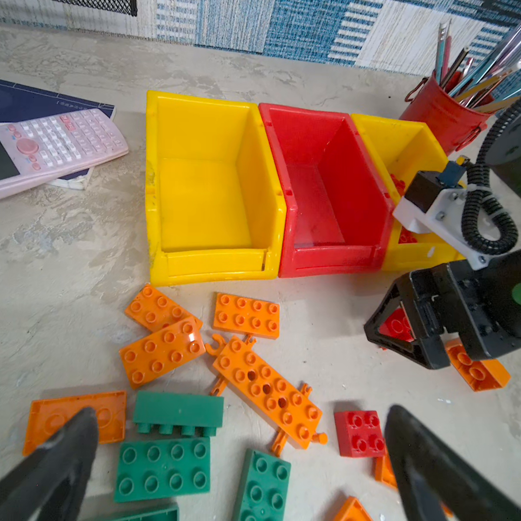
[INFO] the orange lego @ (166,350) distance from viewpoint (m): 0.239
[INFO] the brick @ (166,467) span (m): 0.062
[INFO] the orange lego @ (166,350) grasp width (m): 0.032
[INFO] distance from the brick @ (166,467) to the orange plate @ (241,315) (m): 0.122
